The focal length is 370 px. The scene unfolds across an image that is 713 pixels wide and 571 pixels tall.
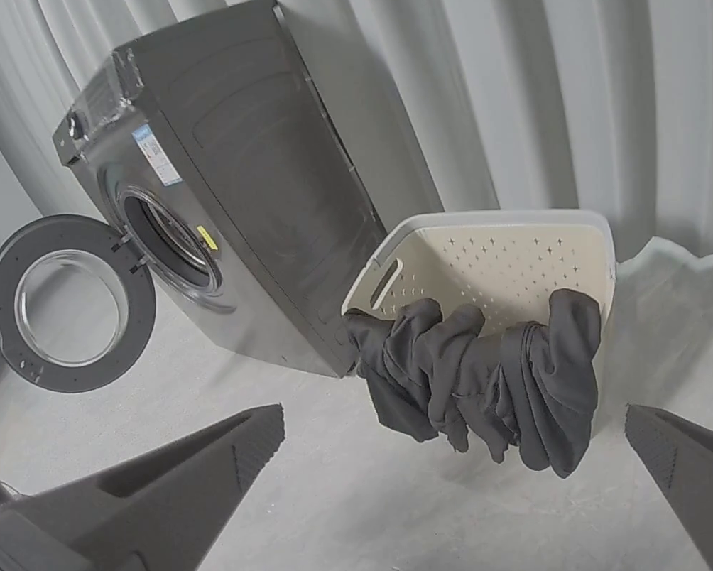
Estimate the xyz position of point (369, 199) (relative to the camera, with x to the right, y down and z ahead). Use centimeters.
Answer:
(3.2, -23.1, 99.4)

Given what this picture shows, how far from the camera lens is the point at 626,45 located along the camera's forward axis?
16.96 inches

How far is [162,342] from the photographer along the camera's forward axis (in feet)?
5.14

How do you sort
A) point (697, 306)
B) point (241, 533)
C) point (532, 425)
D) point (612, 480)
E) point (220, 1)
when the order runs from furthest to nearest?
point (220, 1)
point (241, 533)
point (697, 306)
point (612, 480)
point (532, 425)

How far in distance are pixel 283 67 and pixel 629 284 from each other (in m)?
0.94

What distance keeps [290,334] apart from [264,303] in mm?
105

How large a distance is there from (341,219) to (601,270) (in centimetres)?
60.8

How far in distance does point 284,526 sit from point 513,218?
77.3cm

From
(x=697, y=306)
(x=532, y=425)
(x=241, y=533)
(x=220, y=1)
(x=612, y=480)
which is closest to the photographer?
(x=532, y=425)

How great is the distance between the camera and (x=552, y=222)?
0.52 m

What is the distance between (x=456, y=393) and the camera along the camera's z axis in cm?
45.1

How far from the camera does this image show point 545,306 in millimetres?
665

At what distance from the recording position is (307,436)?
88.8 centimetres

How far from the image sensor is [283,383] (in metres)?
1.06

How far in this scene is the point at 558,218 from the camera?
51.1cm

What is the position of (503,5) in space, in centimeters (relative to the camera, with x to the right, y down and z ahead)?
(23.3, -47.9, 48.4)

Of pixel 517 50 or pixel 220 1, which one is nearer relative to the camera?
pixel 517 50

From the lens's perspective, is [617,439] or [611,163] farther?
[611,163]

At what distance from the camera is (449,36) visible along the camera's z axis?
2.123 feet

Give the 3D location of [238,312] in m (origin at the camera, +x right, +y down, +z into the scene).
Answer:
(-0.288, 0.070, 0.918)

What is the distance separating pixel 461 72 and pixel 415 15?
0.16 metres

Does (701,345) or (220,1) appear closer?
(701,345)

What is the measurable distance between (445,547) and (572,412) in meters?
0.39
